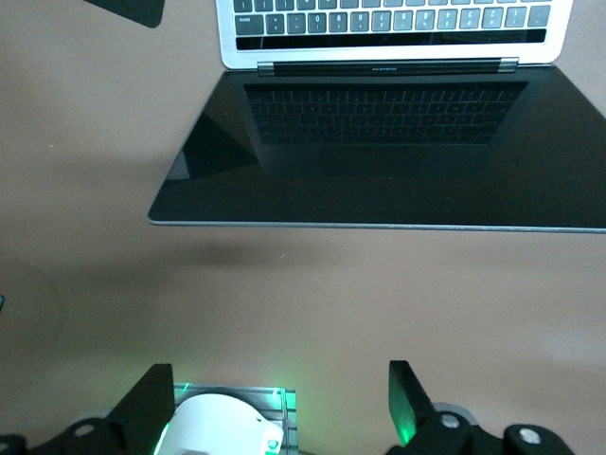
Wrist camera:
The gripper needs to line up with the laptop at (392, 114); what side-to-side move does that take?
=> Probably 7.8 cm right.
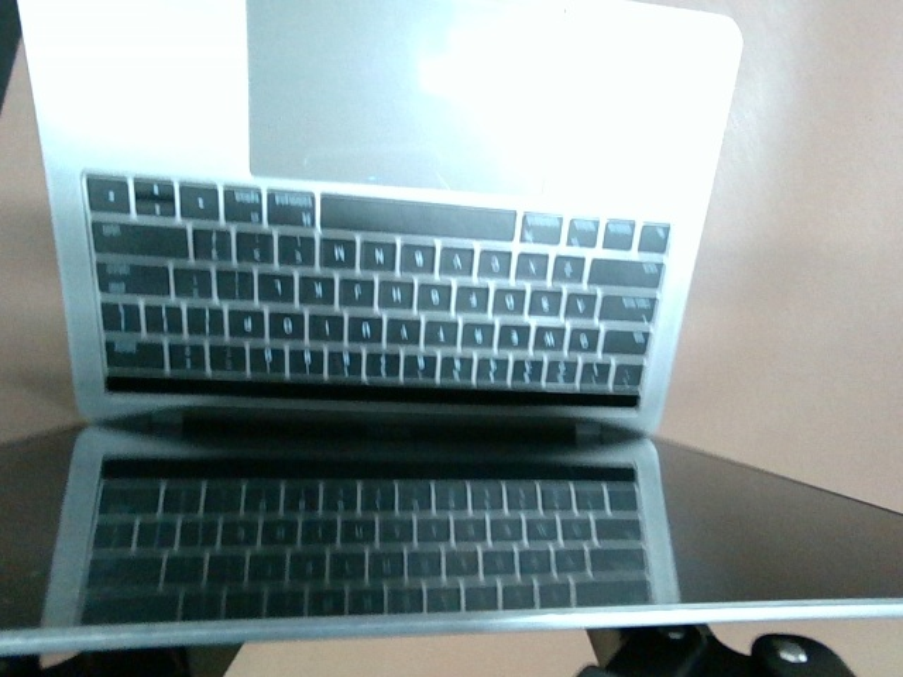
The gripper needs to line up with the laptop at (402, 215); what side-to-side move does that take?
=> Probably 1.4 cm left.
